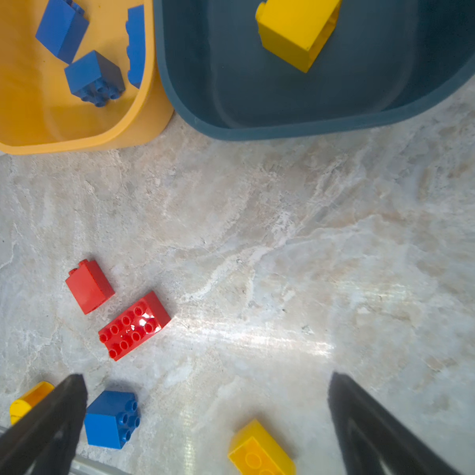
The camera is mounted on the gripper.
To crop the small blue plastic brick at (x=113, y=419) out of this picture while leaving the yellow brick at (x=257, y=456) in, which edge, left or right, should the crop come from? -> left
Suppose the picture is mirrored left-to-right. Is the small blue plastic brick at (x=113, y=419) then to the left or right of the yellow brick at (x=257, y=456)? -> right
